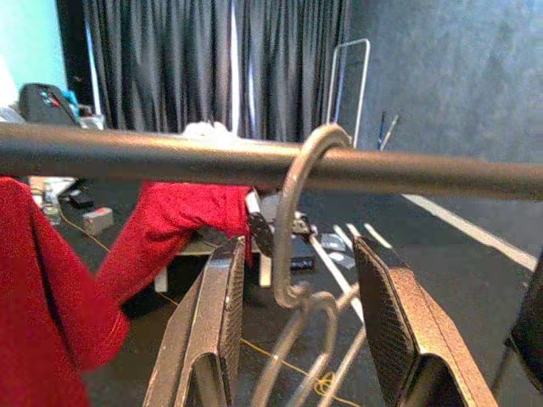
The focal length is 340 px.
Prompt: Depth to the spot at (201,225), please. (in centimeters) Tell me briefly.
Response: Measured from the camera, the spot at (201,225) is 117.7 cm away.

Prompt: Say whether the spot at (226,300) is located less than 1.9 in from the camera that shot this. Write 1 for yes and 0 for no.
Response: 0

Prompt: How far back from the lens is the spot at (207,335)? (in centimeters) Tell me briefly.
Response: From the viewpoint of this photo, the spot at (207,335) is 7.0 cm away.

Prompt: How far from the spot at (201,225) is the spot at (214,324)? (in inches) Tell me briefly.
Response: Measured in 3D, the distance from the spot at (214,324) to the spot at (201,225) is 44.5 in.

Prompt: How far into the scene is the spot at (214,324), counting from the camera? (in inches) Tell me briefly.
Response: Measured from the camera, the spot at (214,324) is 2.8 in away.

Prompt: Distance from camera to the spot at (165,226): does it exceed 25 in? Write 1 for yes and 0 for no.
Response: 1

